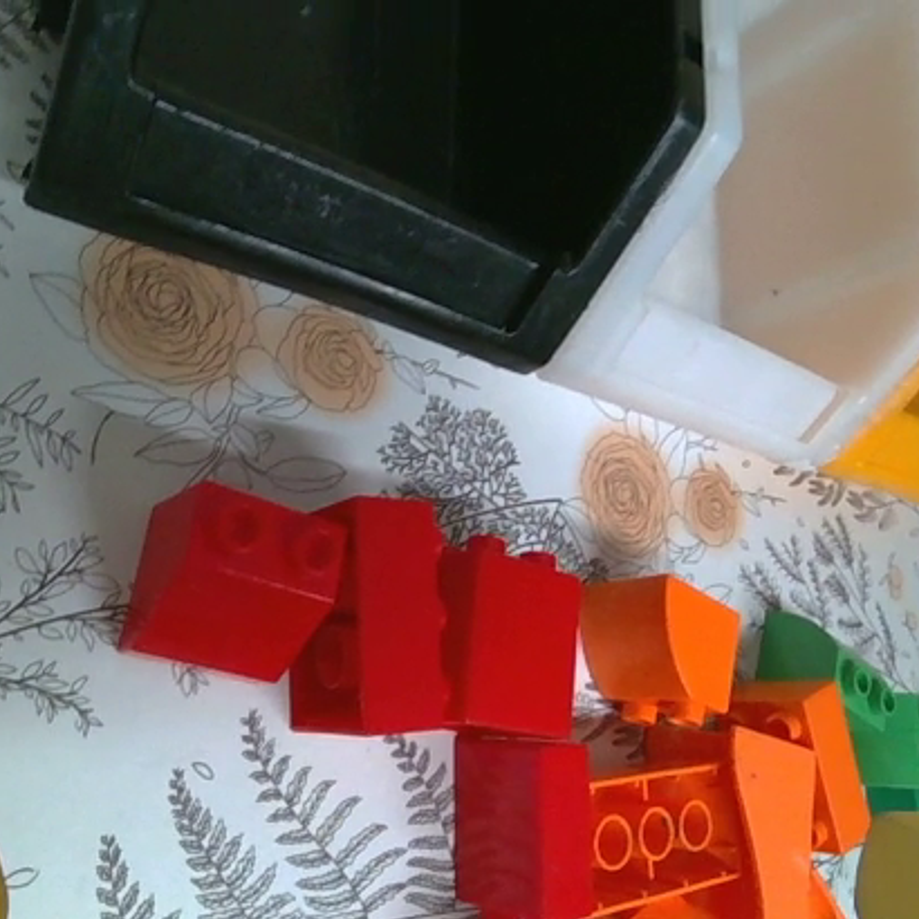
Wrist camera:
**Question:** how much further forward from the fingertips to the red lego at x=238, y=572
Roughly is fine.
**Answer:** Looks like 7 cm.

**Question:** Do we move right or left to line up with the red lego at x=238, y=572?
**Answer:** Confirmed: left.

